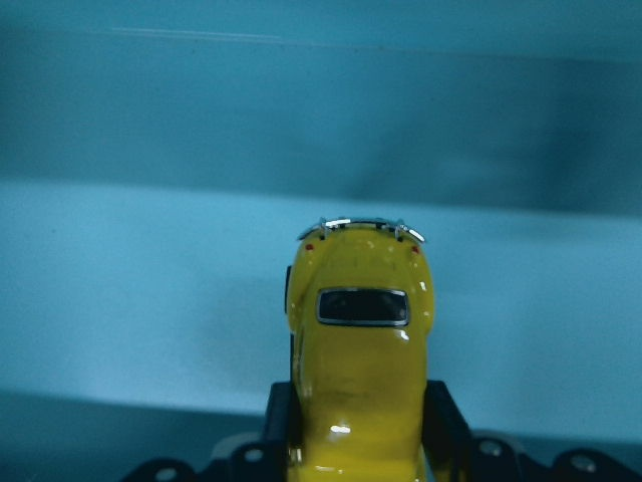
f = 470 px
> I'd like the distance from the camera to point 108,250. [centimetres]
I'd say 20.0 centimetres.
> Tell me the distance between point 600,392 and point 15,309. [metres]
Roughly 0.257 metres in a straight line.
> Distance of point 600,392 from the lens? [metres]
Maybe 0.199 metres.
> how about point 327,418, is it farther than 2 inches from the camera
Yes.
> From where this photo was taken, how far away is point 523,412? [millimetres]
Roughly 201 millimetres.
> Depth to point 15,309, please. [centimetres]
Looks like 20.5 centimetres.
